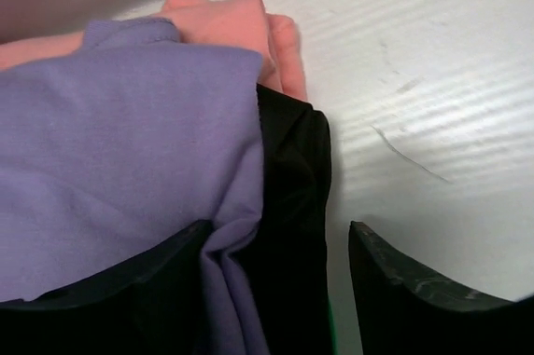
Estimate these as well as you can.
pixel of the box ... Not in the image.
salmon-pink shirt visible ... 1.
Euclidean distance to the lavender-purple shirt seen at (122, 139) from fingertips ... 3 in.
